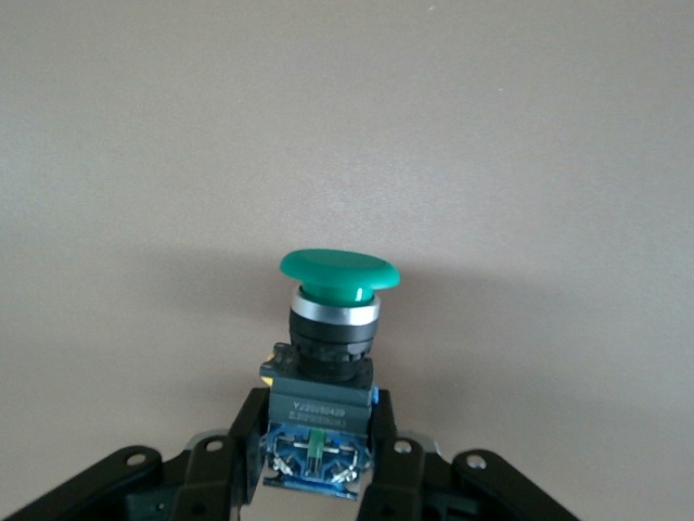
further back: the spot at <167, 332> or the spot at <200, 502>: spot at <167, 332>
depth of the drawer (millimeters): Not in frame
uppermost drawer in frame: Nope
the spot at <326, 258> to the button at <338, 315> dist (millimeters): 22
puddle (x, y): Can't see any puddle
